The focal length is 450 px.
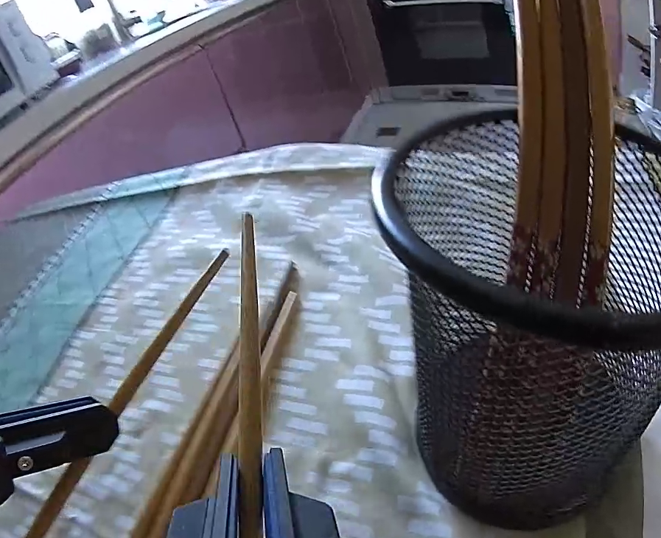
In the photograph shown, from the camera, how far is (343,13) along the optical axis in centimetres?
202.2

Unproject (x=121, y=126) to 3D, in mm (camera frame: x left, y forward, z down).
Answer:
(376, 764, -285)

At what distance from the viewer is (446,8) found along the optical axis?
1.93m

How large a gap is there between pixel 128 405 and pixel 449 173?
17.1 cm

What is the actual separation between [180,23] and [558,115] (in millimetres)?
1133

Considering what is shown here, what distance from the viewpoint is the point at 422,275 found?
81 mm

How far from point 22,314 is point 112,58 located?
75.8cm

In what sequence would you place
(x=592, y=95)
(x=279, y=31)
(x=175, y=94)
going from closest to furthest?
(x=592, y=95)
(x=175, y=94)
(x=279, y=31)

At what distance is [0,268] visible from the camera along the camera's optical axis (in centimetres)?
35.1

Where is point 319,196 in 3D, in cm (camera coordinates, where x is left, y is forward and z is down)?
(0.6, 28.8, -4.6)

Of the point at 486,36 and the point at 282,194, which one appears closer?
the point at 282,194

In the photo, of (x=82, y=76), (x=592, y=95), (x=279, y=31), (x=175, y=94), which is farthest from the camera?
(x=279, y=31)

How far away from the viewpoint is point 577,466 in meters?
0.10

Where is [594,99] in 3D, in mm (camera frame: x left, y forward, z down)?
(-73, 102, -48)

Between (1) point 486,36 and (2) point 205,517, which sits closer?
(2) point 205,517

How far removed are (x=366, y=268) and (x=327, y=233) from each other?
1.54 inches

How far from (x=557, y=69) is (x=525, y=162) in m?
0.03

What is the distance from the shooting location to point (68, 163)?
2.131 ft

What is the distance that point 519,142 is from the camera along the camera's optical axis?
4.55 inches

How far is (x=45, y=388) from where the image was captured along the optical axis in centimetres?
21.1

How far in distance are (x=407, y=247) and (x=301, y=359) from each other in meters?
0.12

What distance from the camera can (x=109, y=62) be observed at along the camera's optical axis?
2.457 feet

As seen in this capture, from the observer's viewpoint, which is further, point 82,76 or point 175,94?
point 175,94
